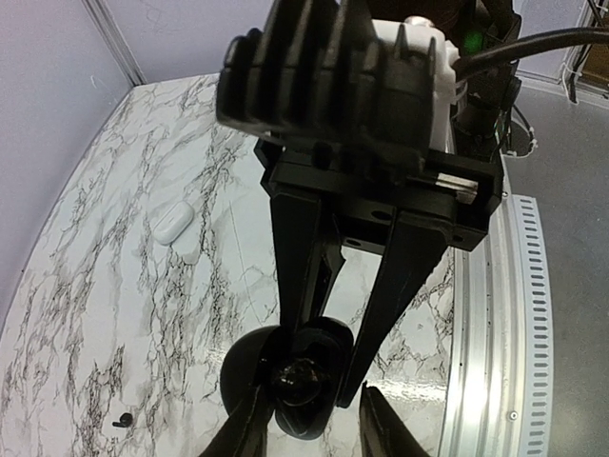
which one closer to camera, point (538, 71) or point (198, 70)? Answer in JSON. Answer: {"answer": "point (538, 71)"}
Depth to point (523, 223), please. Give it in cm. Answer in JSON. Answer: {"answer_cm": 35.2}
Please report the distance between the lens and point (81, 210). Give it in cm. Answer in JSON. Answer: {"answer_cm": 48.0}
Say the depth of point (77, 393). Give it in cm. Answer in JSON. Answer: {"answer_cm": 32.0}
